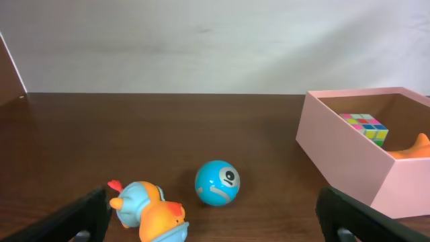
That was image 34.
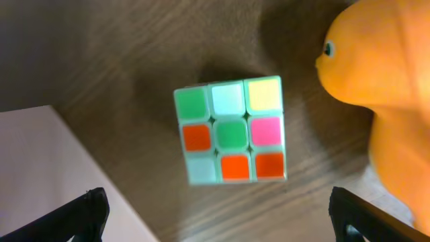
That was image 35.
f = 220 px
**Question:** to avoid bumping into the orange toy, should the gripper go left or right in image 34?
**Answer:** left

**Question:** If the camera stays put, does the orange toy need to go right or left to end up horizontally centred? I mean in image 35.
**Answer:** left

